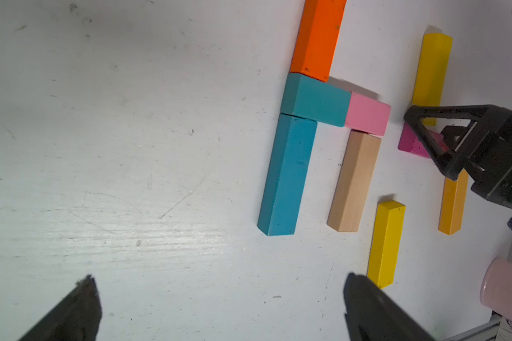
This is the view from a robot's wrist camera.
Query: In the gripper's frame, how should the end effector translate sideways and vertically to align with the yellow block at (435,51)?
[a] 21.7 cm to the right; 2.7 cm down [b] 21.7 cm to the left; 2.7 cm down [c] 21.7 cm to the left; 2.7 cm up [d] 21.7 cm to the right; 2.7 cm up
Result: d
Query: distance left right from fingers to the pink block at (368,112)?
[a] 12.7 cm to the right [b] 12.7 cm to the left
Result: a
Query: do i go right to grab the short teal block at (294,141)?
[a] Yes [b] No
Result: a
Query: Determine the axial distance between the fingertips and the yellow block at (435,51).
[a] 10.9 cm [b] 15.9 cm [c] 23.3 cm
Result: c
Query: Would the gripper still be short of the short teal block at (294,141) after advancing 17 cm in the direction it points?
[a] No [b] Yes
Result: a
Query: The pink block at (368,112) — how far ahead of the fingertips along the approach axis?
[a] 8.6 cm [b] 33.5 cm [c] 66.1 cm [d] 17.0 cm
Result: d
